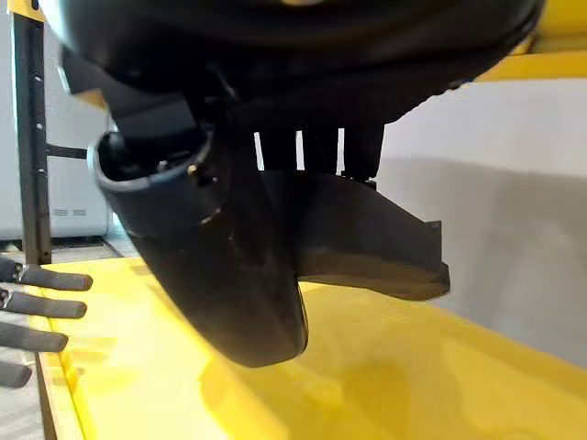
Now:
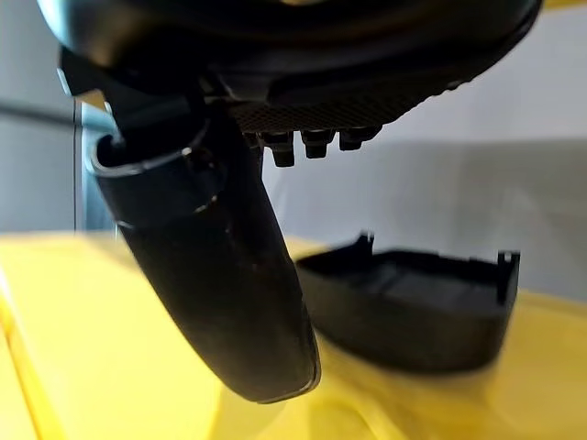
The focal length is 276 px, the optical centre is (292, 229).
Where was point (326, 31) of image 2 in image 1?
on the gripper
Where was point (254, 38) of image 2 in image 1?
on the gripper
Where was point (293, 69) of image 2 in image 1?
on the gripper
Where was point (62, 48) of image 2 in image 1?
on the gripper
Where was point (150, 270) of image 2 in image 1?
on the gripper
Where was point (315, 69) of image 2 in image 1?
on the gripper
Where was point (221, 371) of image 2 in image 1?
on the gripper
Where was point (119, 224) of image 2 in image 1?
on the gripper
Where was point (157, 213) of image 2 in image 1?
on the gripper
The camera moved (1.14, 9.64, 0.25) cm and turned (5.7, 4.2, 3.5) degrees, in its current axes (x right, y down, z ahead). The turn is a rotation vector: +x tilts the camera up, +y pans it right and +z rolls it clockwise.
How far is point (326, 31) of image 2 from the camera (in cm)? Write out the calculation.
Match in image 1: it moves with the camera, so can't triangulate
Depth ~ 4.7 cm
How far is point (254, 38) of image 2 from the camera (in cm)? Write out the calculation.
Match in image 1: it moves with the camera, so can't triangulate
Depth ~ 4.8 cm
